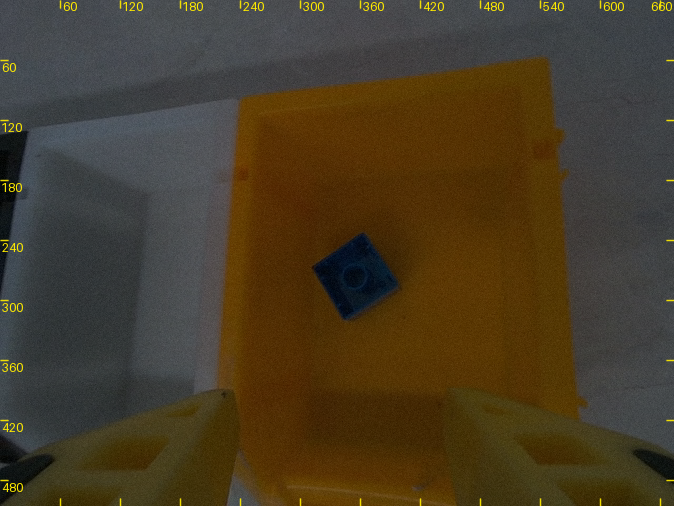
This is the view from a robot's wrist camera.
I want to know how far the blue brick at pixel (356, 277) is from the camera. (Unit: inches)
about 8.2 inches
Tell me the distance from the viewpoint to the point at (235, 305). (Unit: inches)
about 6.3 inches
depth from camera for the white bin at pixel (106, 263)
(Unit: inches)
about 9.3 inches
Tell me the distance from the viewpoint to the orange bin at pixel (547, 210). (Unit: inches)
about 5.3 inches
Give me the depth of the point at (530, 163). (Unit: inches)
about 5.5 inches
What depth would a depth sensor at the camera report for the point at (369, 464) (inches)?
about 7.2 inches
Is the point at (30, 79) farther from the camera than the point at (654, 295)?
yes
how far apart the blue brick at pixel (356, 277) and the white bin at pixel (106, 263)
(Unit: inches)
about 5.7 inches
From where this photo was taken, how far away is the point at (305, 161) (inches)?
about 8.3 inches
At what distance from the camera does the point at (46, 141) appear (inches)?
about 8.2 inches
